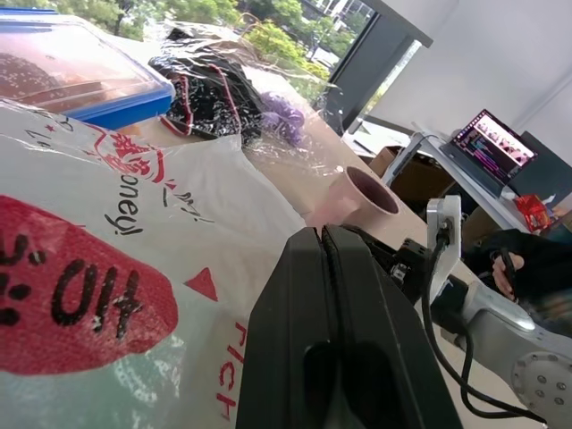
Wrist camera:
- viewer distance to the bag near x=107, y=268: 0.070 meters
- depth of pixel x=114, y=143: 0.140 meters
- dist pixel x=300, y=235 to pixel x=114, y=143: 0.097 meters
